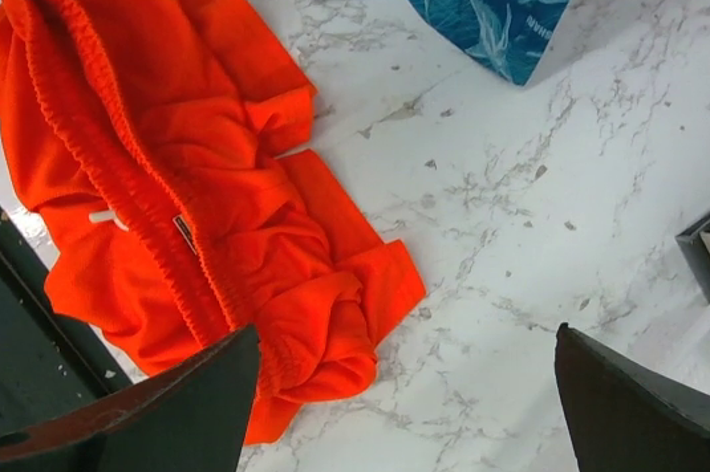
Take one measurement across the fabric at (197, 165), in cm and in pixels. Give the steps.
True size ≈ 20.7 cm
Endpoints: (57, 246), (311, 101)
Size in pixels = sqrt((311 - 57)^2 + (246 - 101)^2) = 292 px
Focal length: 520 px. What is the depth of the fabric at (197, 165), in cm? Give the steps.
Distance = focal length * true size / size in pixels = 520 * 20.7 / 292 = 36.9 cm
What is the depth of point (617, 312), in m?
0.488
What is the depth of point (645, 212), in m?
0.487
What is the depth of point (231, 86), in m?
0.384
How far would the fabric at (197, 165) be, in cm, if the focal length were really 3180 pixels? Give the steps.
Distance = focal length * true size / size in pixels = 3180 * 20.7 / 292 = 225.4 cm
